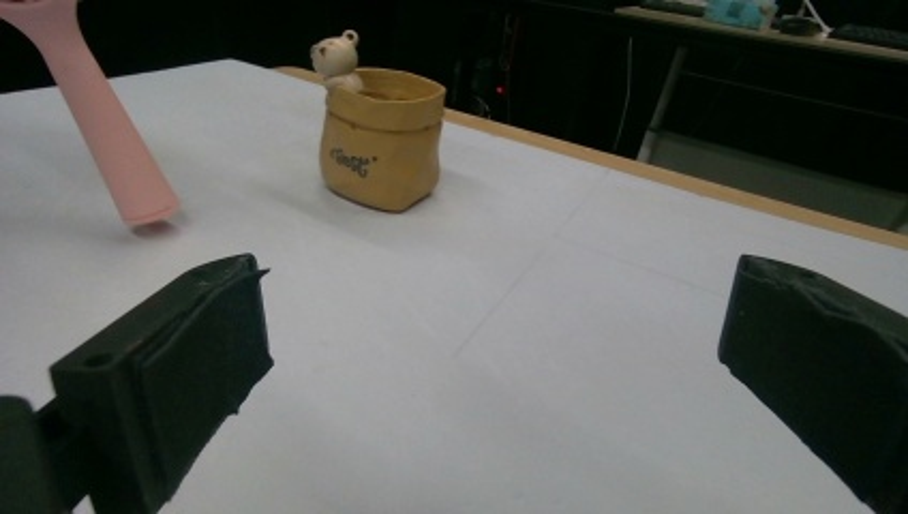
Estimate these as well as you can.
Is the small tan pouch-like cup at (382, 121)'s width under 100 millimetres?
yes
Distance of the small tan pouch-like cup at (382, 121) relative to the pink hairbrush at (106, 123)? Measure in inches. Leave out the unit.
5.6
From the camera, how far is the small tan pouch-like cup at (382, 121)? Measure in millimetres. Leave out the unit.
280
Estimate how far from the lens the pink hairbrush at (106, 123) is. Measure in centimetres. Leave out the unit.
23.5
